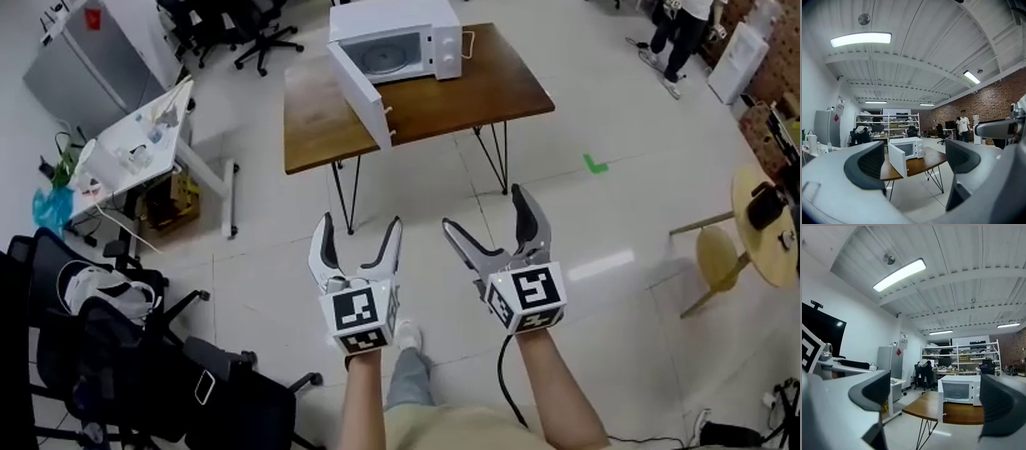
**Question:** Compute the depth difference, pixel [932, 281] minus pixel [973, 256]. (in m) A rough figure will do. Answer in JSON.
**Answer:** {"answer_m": 0.9}

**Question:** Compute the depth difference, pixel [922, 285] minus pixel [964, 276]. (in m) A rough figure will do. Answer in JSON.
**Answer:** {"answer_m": 0.6}

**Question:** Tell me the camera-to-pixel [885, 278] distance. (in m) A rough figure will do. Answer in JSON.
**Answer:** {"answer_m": 1.6}

